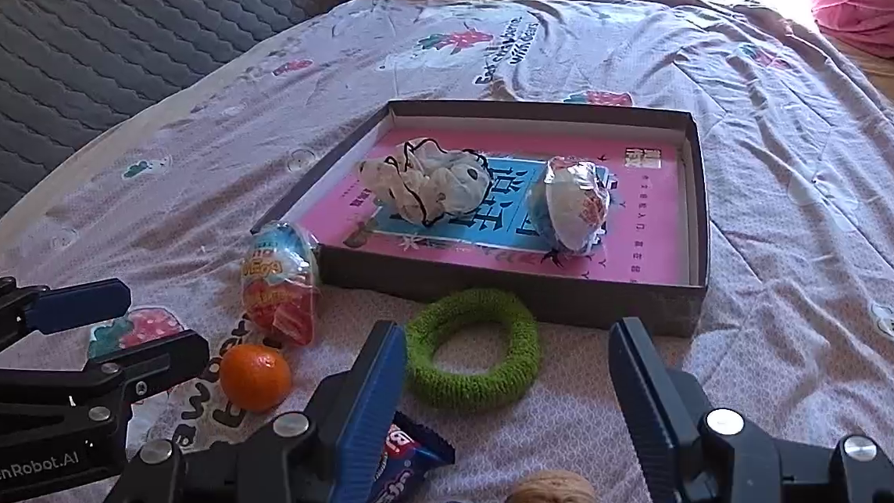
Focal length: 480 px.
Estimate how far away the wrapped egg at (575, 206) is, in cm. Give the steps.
Real size ≈ 4.8 cm
Opposite edges: (531, 198), (607, 212)
Size in the image = √((607 − 531)² + (212 − 198)²) = 77 px
Distance from the camera = focal length × real size / size in the image = 480 × 4.8 / 77 = 29.9 cm
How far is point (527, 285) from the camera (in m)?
0.256
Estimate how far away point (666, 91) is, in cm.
50.3
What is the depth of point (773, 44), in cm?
61.6
